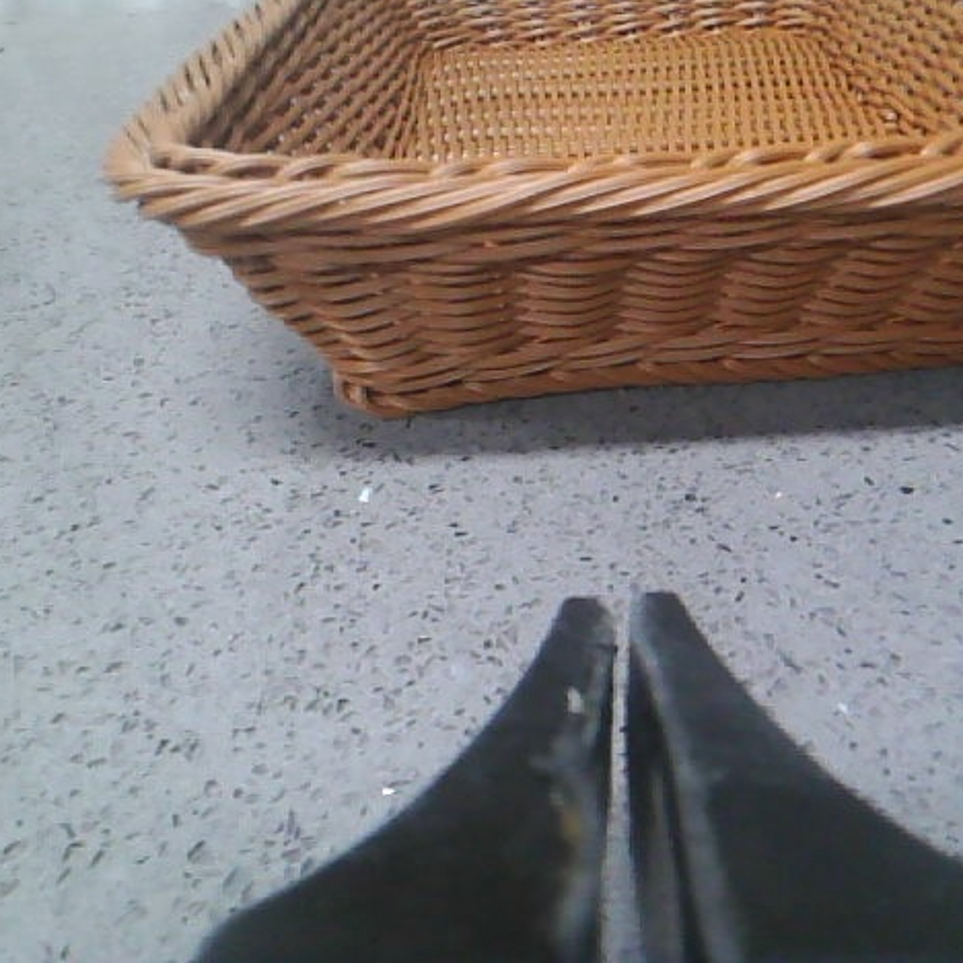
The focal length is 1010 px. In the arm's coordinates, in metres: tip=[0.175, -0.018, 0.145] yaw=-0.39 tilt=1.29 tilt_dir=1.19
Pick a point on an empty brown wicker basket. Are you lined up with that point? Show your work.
Empty brown wicker basket: at (675, 264)
Spot straight below the gripper: (607, 906)
Error right in the image ≈ 0.013 m
Error up in the image ≈ 0.107 m
Image right, in the arm's axes = (cos(yaw), sin(yaw)) = (cos(-0.39), sin(-0.39)) = (0.925, -0.380)
Image up, in the arm's axes = (-sin(yaw), cos(yaw)) = (0.380, 0.925)
Move = error right × image right + error up × image up = 0.013 × (0.925, -0.380) + 0.107 × (0.380, 0.925) = (0.053, 0.094) m
Goal = tip + move = (0.175, -0.018) + (0.053, 0.094) = (0.228, 0.076) m
Length of the move = √(0.053² + 0.094²) = 0.108 m
Lined up (within 0.02 m)? 0.108 ≥ 0.02, so no
